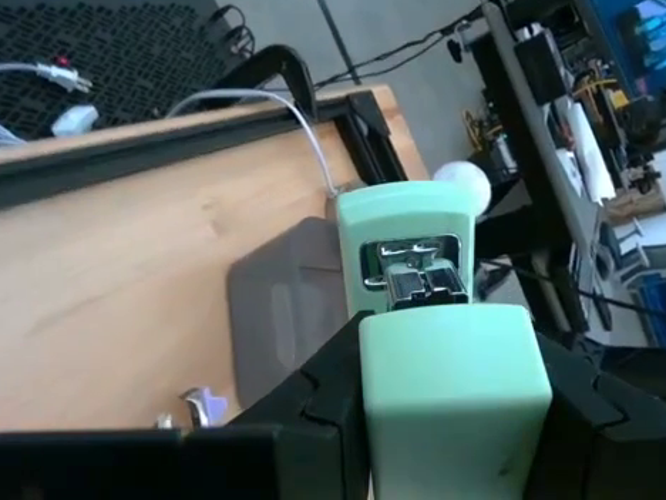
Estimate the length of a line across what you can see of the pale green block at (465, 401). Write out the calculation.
Real size ≈ 2.8 cm
Edge pixels: (364, 406), (550, 398)
Size in the image = sqrt((550 - 364)^2 + (406 - 398)^2) = 186 px
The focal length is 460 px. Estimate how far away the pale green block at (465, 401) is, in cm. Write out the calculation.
Distance from the camera = focal length * real size / size in the image = 460 * 2.8 / 186 = 6.9 cm
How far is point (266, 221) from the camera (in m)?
0.399
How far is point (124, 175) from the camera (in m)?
0.304
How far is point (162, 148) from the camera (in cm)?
32.5
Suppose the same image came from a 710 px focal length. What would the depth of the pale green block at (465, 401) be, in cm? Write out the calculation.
Distance from the camera = focal length * real size / size in the image = 710 * 2.8 / 186 = 10.7 cm
